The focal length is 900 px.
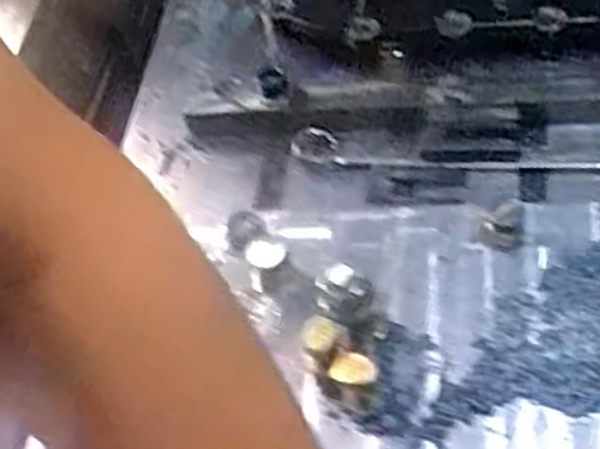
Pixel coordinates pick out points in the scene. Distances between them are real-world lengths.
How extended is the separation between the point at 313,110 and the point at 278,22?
0.277 ft

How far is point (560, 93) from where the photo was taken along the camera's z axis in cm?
67.5

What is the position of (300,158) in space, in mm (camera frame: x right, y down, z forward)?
(3, -51, 706)

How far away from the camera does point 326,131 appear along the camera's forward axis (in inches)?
27.87

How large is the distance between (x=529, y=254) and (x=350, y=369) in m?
0.15

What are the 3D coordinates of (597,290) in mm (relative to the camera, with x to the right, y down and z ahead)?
(191, 42, 553)

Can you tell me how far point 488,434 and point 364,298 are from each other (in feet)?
0.37

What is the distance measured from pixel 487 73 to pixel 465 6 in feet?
0.18

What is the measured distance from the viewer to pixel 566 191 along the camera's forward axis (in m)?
0.64

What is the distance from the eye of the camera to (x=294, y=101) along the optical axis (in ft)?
2.36

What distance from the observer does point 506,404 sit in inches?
20.48

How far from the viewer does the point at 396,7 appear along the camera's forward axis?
28.33 inches

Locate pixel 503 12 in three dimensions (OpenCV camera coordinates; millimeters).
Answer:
(158, -164, 679)

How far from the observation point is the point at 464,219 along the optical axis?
611 mm

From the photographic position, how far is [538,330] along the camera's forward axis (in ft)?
1.79

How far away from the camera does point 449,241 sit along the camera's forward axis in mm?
606

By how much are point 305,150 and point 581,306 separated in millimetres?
257
